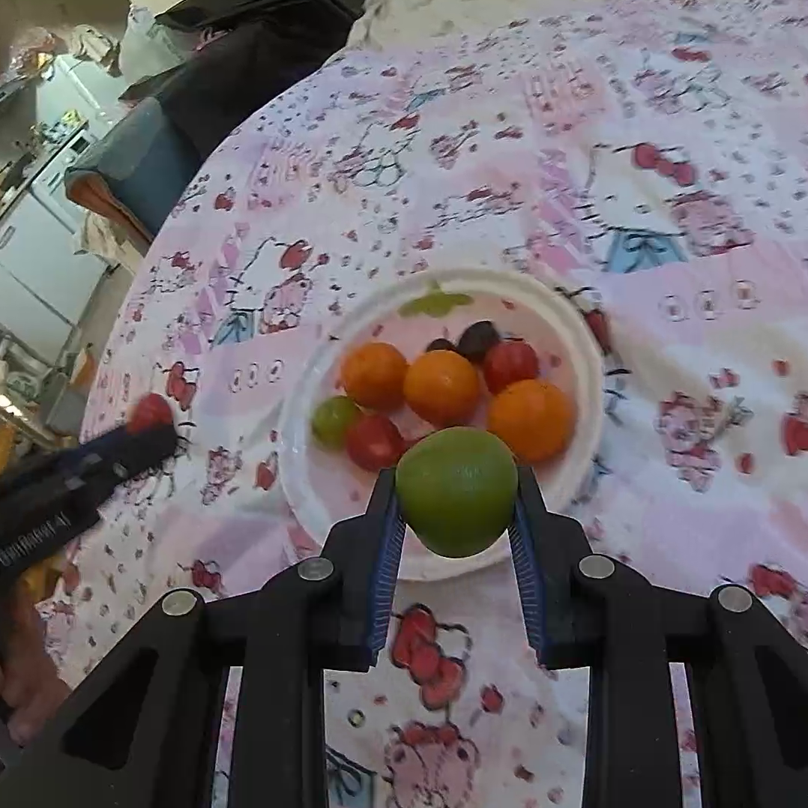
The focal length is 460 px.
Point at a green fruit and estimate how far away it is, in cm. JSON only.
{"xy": [456, 483], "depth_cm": 10.7}
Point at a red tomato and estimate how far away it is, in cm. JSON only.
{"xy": [510, 361], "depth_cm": 25.6}
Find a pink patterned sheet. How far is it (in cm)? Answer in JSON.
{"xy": [797, 216], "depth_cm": 22.8}
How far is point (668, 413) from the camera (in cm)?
22.3
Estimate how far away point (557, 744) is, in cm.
14.9
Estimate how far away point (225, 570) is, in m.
0.26
